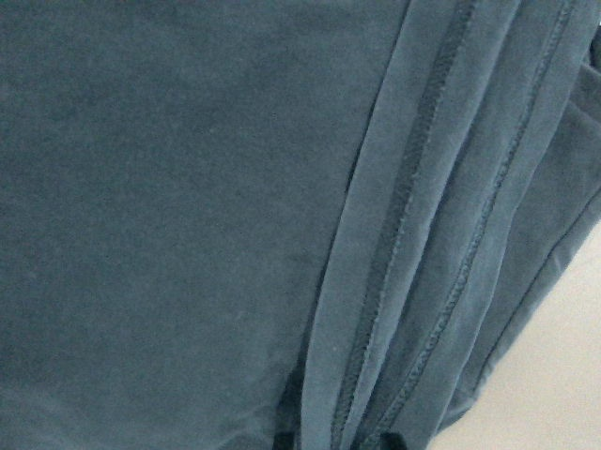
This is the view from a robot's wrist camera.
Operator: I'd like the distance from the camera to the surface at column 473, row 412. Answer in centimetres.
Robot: 19cm, roughly.
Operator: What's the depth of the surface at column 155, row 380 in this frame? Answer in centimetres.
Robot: About 14cm from the camera.
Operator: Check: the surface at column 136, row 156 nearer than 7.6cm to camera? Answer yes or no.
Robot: no
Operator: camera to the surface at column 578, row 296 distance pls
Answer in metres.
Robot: 0.20m.
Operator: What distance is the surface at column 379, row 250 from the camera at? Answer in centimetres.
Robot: Depth: 16cm.
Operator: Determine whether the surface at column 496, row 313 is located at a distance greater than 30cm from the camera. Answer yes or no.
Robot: no
